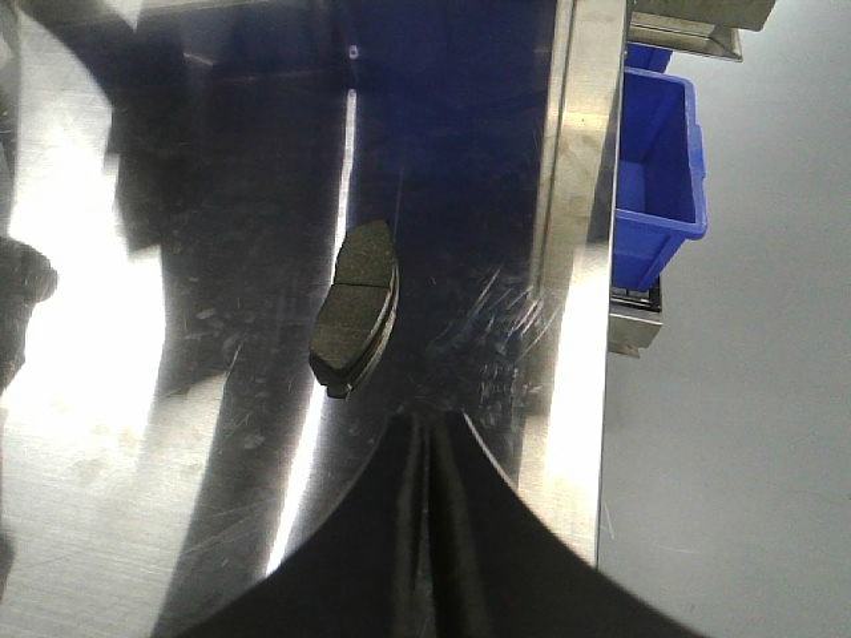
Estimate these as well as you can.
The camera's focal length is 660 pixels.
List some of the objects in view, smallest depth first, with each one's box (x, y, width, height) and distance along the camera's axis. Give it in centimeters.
- dark metal part: [310, 222, 89, 177]; 33.7 cm
- blue plastic crate: [613, 69, 94, 222]; 117.1 cm

